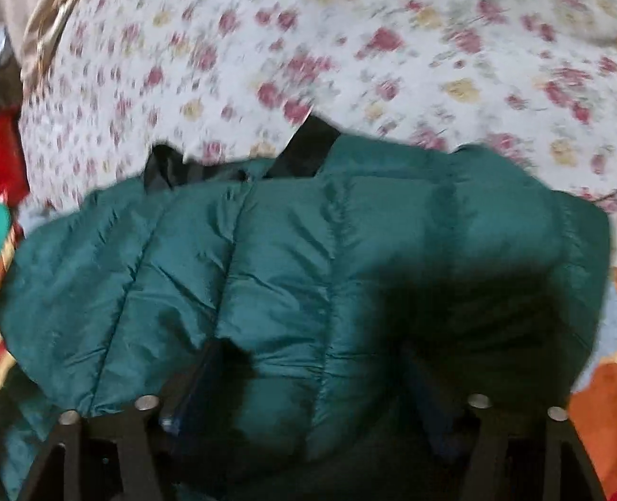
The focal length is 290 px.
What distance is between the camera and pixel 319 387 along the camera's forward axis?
0.330 ft

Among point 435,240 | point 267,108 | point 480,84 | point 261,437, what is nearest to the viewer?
point 261,437

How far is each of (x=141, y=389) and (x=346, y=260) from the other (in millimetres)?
105

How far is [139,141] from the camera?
11.75 inches

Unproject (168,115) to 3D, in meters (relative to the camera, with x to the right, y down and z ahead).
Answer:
(-0.155, -0.154, 0.276)

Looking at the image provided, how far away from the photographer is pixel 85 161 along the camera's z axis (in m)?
0.357

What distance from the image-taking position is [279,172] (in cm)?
19.0

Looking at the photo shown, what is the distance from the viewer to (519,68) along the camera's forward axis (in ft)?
0.553

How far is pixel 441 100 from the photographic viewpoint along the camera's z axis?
0.641 ft

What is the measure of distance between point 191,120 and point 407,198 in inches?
9.63

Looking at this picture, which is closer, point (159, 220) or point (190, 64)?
point (159, 220)

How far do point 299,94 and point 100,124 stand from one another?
328 mm

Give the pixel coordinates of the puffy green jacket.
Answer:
(303,273)

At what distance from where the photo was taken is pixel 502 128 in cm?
18.1

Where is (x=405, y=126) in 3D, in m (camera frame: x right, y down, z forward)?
(0.076, -0.098, 0.207)

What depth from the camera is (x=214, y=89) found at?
252mm

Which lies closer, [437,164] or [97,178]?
[437,164]

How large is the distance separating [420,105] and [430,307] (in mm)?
171
